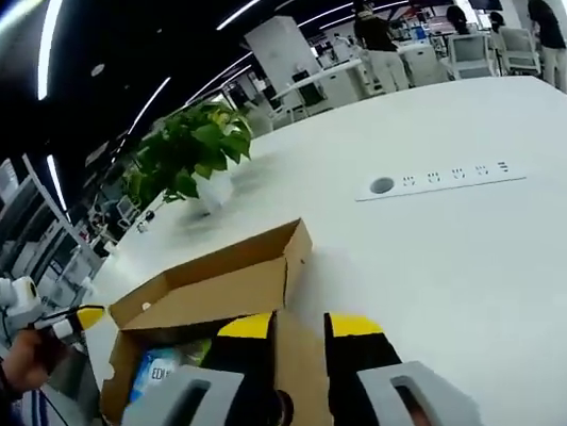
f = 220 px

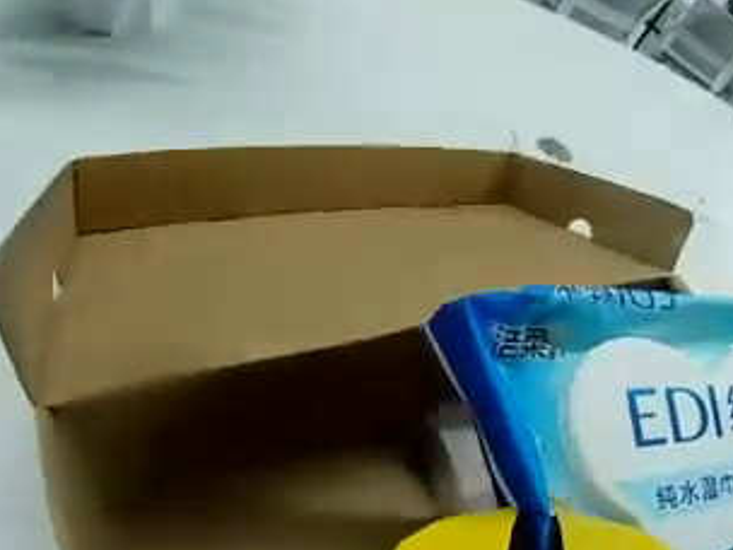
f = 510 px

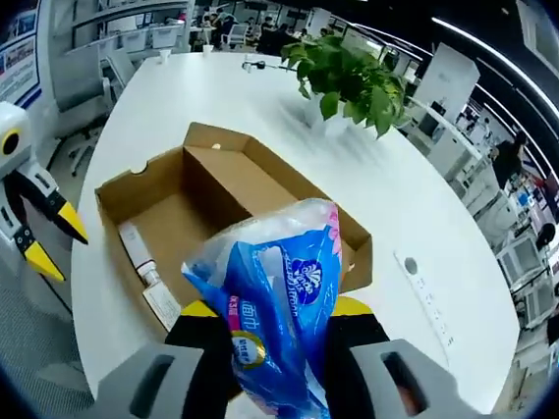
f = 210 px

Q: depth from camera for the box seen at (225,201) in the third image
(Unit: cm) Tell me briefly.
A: Approximately 26.0 cm.
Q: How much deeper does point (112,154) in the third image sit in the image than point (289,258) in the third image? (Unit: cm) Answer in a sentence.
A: That's about 26.7 cm.
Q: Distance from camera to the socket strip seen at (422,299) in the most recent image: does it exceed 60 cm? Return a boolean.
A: False
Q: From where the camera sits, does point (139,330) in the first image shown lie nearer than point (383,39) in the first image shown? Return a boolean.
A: True
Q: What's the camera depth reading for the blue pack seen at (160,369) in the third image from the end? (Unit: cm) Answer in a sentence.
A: That's 21.5 cm.
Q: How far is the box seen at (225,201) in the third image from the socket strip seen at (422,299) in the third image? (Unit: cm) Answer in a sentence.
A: My estimate is 40.4 cm.
